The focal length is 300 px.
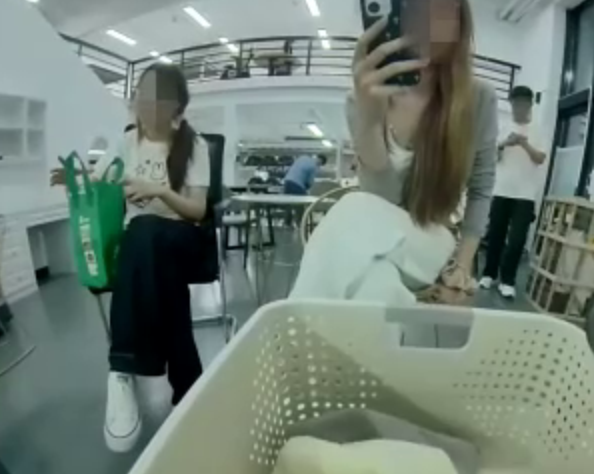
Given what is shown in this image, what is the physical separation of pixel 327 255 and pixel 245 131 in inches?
236.59

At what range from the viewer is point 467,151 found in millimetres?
638

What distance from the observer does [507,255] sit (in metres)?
2.171

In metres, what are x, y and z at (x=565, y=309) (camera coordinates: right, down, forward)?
(1.894, 0.395, 1.577)

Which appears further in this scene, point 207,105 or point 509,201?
point 207,105

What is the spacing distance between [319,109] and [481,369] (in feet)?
19.827

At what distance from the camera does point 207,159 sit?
4.292 ft

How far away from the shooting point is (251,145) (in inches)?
242.10

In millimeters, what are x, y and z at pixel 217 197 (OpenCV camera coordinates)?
(-349, -180, 1423)

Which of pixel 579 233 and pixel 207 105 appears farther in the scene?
pixel 207 105

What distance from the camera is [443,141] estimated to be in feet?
2.061

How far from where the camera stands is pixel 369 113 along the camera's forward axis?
1.757 ft

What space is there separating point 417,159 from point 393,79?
25.1cm

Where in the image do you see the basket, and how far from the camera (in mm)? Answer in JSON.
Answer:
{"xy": [345, 359], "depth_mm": 218}

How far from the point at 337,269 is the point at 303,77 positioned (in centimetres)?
591.8

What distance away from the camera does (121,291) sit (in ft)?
2.727

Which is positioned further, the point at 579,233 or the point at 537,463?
the point at 579,233

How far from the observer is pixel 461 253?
2.488ft
